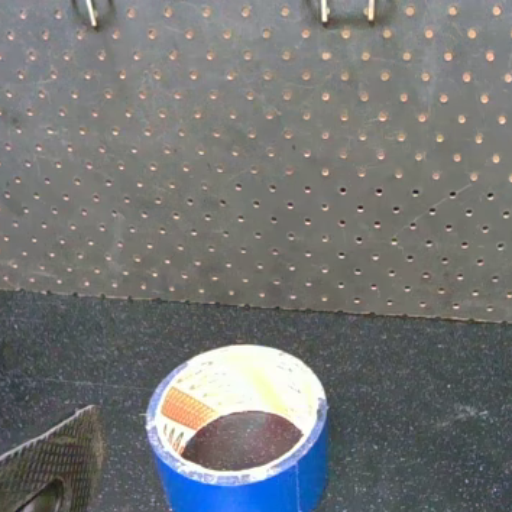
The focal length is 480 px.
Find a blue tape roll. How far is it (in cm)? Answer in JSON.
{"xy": [272, 492], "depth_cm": 21.5}
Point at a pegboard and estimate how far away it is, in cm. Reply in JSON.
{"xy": [491, 161], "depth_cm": 31.4}
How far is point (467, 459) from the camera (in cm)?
26.4
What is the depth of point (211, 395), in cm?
28.1
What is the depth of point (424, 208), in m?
0.34
